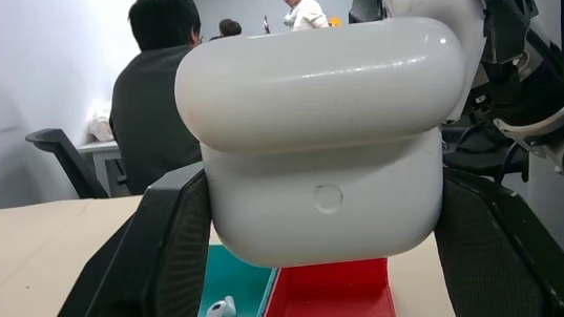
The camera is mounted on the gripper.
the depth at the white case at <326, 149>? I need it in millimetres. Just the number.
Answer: 83
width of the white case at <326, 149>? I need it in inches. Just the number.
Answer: 2.0
